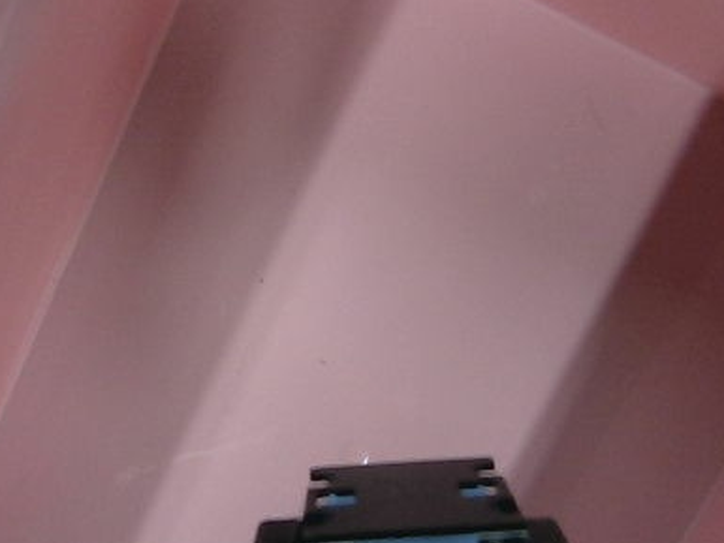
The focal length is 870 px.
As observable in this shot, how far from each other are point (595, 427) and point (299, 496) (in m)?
0.11

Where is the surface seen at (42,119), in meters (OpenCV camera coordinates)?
(-0.093, -0.044, 0.250)

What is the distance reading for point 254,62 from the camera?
30.8 cm

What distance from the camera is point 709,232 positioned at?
31.4 cm

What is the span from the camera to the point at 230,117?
0.31 metres

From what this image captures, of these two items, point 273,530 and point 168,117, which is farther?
point 168,117

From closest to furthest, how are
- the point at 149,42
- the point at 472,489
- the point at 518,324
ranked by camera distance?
the point at 472,489 → the point at 149,42 → the point at 518,324

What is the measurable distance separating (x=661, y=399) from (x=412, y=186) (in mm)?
121

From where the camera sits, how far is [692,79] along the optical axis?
1.000 feet

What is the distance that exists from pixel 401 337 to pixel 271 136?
0.09 meters

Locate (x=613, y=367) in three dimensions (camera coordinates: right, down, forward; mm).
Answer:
(92, 35, 323)

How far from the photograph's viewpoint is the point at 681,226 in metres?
0.31

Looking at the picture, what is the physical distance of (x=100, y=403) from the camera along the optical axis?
0.33 meters

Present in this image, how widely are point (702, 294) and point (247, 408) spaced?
0.562 ft

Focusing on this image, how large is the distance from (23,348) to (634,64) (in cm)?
24.3

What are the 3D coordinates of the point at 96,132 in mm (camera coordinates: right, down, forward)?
(-90, -47, 293)

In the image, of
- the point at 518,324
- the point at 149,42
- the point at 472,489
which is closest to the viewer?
the point at 472,489

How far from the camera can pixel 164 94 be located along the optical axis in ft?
1.02

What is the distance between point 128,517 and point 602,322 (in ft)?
0.63

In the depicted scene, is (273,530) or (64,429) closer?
(273,530)

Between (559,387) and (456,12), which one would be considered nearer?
(456,12)

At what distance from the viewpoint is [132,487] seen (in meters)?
0.33

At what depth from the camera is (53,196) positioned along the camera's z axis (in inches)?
11.17
